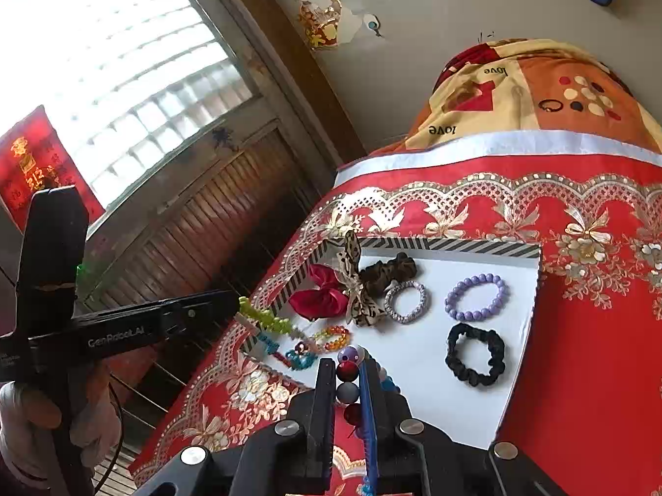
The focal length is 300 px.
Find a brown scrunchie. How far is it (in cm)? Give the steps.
Position in the image: (377, 276)
Edges: (364, 286), (414, 260)
Apparent size = √((414 − 364)² + (286 − 260)²) = 56 px
True size ≈ 7.3 cm
Depth = focal length × true size ÷ apparent size = 300 × 7.3 ÷ 56 = 39.1 cm
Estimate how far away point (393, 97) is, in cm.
72.3
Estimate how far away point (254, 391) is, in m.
0.38
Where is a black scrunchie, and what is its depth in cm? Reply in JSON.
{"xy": [491, 338], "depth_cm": 26.3}
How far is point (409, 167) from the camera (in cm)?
50.6
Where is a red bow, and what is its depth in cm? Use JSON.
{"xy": [328, 300], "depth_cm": 40.5}
